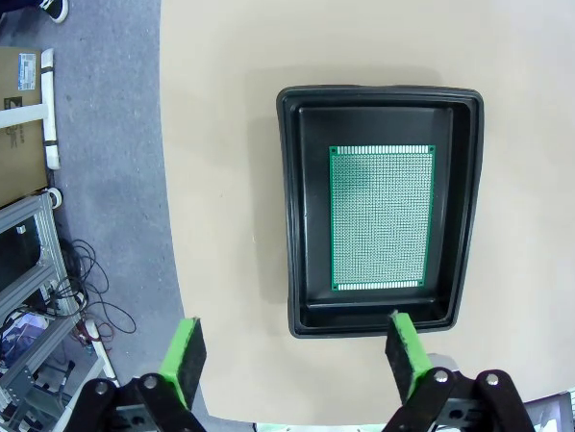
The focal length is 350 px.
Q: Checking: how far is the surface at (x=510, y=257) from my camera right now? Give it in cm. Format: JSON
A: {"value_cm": 26.4}
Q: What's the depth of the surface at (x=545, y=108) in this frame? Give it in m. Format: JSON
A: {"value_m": 0.217}
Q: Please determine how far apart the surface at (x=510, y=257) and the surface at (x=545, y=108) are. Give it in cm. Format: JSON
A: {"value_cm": 13.5}
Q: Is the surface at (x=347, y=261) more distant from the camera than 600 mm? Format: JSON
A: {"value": false}
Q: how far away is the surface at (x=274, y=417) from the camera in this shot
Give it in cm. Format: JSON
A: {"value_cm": 35.1}
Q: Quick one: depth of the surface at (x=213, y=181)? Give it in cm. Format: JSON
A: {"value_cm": 25.9}
